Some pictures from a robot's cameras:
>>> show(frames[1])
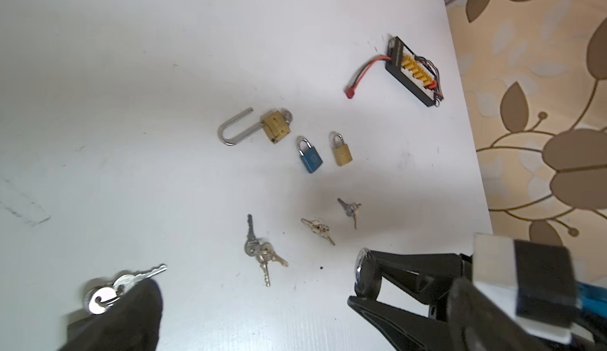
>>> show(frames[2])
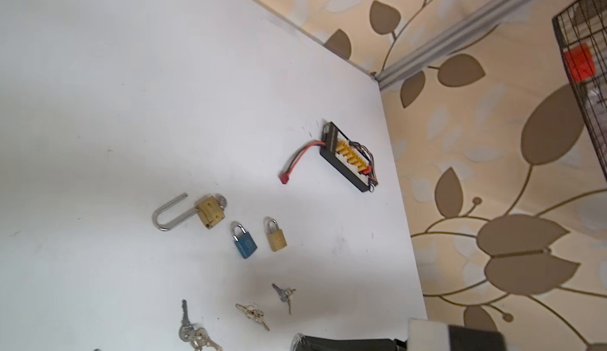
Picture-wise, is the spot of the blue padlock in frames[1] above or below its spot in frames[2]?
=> above
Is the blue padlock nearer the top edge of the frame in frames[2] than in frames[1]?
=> no
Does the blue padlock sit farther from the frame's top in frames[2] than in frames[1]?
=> yes
